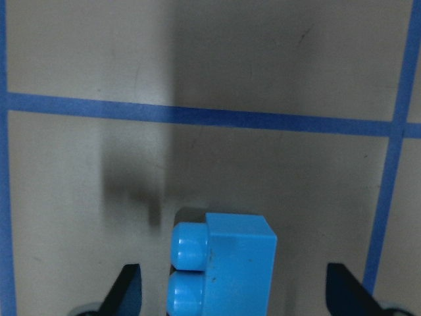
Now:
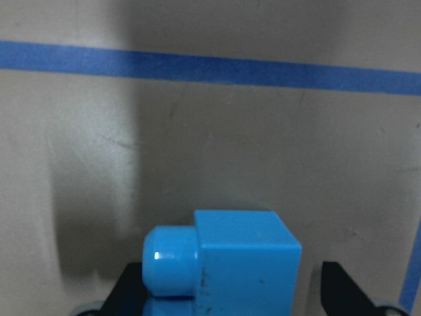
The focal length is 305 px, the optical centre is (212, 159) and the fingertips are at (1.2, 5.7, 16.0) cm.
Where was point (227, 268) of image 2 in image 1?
[226, 250]
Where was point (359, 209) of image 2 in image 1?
[325, 215]
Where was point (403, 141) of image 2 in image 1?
[355, 167]
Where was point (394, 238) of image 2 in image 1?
[352, 238]
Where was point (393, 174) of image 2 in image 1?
[349, 191]
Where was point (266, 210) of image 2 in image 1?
[256, 214]
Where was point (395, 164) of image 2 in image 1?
[350, 183]
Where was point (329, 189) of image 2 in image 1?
[302, 201]
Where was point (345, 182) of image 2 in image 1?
[314, 195]
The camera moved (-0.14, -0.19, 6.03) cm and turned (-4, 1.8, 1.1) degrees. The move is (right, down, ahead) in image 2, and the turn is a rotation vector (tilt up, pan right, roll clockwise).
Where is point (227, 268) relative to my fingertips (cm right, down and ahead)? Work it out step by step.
Same point in image 1: (226, 250)
Lens distortion: small
Corrected for the turn = (226, 250) rotated by (4, -1.8, -1.1) degrees = (218, 227)
Shift in y = 227 - 268 = -41 px
Pixels from centre = 227 - 159 = 68 px
Depth = (focal length × move down - pixels from centre × move ahead) / shift = (305 × (-0.19) - 68 × 6.03) / (-41) = (-57.95 - 410.04) / (-41) = -467.99 / (-41) = 11.4 cm
Right of the camera = (x - centre x) × depth / focal length = (227 - 212) × 11.4 / 305 = 0.6 cm
Down from the camera = (y - centre y) × depth / focal length = (268 - 159) × 11.4 / 305 = 4.1 cm
From the fingertips = (right, down, depth) - fingertips = (0.6, 4.1, 11.4) - (1.2, 5.7, 16.0) = (-0.6, -1.6, -4.6) cm
Between the fingers? no
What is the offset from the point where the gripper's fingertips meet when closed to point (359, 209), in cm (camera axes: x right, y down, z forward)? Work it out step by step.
Same point in image 1: (325, 215)
Lens distortion: small
Corrected for the turn = (325, 215) rotated by (4, -1.8, -1.1) degrees = (314, 191)
Shift in x = 314 - 359 = -45 px
Pixels from centre = 314 - 212 = 102 px
Depth = (focal length × move right - pixels from centre × move ahead) / shift = (305 × (-0.14) - 102 × 6.03) / (-45) = (-42.7 - 615.06) / (-45) = -657.76 / (-45) = 14.6 cm
Right of the camera = (x - centre x) × depth / focal length = (359 - 212) × 14.6 / 305 = 7.0 cm
Down from the camera = (y - centre y) × depth / focal length = (209 - 159) × 14.6 / 305 = 2.4 cm
From the fingertips = (right, down, depth) - fingertips = (7.0, 2.4, 14.6) - (1.2, 5.7, 16.0) = (5.8, -3.3, -1.4) cm
Between the fingers? no
